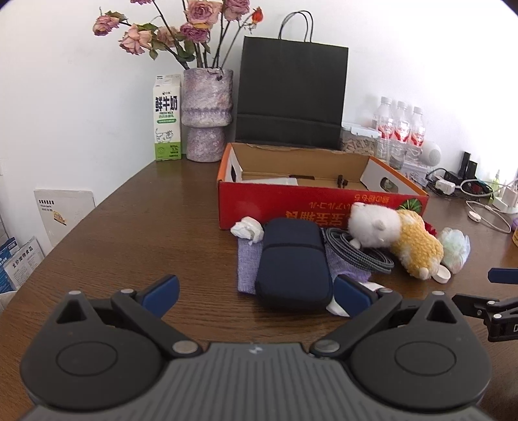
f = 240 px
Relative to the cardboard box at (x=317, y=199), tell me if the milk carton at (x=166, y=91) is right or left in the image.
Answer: left
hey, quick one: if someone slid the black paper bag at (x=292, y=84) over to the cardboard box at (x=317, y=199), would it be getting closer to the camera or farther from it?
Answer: closer
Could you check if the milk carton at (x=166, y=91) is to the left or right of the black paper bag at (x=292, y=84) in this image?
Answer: left
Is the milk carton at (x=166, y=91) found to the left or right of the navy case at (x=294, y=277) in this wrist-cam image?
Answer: left
